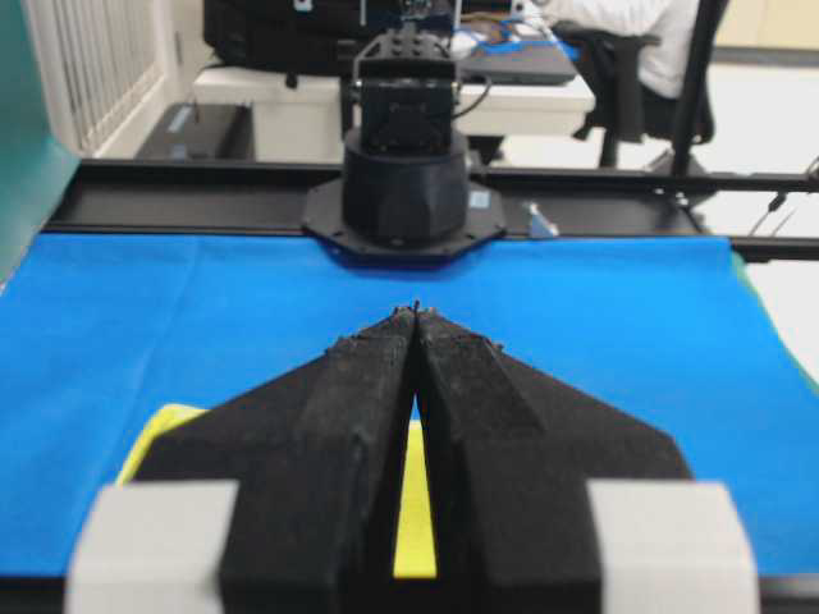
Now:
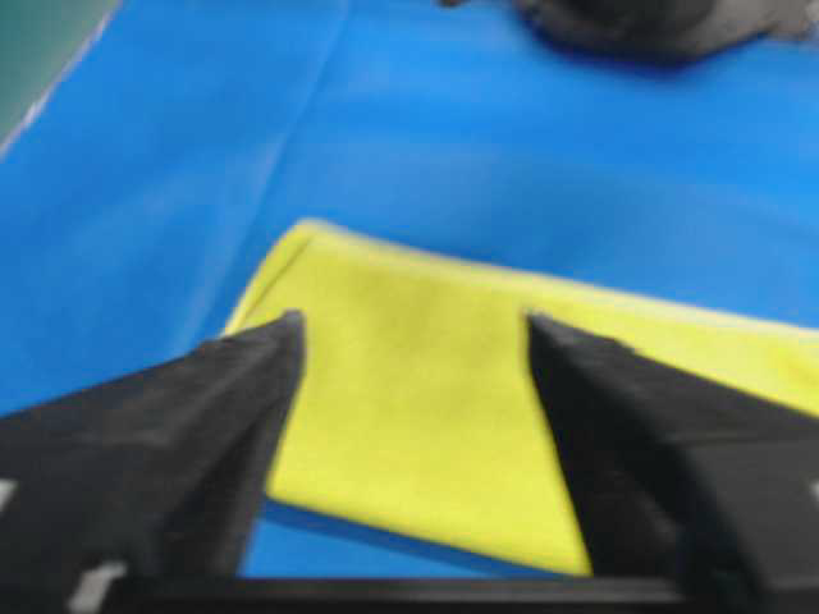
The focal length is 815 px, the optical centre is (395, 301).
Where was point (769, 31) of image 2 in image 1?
[501, 235]
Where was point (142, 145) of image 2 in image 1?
[39, 371]
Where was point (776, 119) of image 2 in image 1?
[509, 292]
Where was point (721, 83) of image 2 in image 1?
[470, 274]
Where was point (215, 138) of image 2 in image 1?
[96, 359]
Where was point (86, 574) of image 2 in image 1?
on the gripper
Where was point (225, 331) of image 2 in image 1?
[114, 485]
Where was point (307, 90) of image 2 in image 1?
[165, 318]
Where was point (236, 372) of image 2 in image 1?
on the gripper
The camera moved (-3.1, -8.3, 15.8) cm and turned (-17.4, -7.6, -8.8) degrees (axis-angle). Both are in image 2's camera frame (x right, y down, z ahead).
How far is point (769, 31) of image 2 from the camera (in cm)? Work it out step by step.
In image 1: (501, 235)
Lens distortion: small
With the camera's turn undone = (501, 235) rotated by (17.4, 7.6, 8.8) degrees = (656, -6)
Disparity in x = 656 - 769 = -113 px
Pixels from centre = 656 - 395 = 261 px
Depth = (focal length * move right - pixels from centre * move ahead) / disparity = (815 * (-3.1) - 261 * 15.8) / (-113) = (-2526.5 - 4123.8) / (-113) = -6650.3 / (-113) = 58.9 cm
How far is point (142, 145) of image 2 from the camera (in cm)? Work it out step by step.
In image 1: (39, 371)
Lens distortion: small
With the camera's turn undone = (39, 371) rotated by (17.4, 7.6, 8.8) degrees = (166, 77)
Disparity in y = 77 - 145 = -68 px
Pixels from centre = 77 - 301 = -224 px
Depth = (focal length * move down - pixels from centre * move ahead) / disparity = (815 * (-8.3) - (-224) * 15.8) / (-68) = (-6764.5 - (-3539.2)) / (-68) = -3225.3 / (-68) = 47.4 cm
